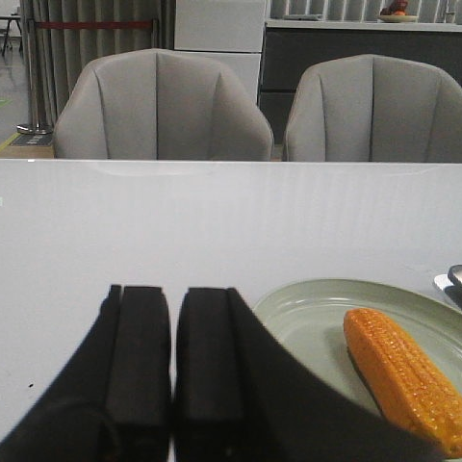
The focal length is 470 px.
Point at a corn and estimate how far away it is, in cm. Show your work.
Position in the image: (415, 395)
Edges: (379, 407), (431, 361)
Size in pixels = sqrt((431 - 379)**2 + (407 - 361)**2) = 69 px
Physical size ~ 4.7 cm
Distance = focal length * physical size / size in pixels = 470 * 4.7 / 69 = 32.0 cm
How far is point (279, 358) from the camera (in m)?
0.083
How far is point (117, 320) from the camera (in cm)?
9.7
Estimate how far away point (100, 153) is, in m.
1.061
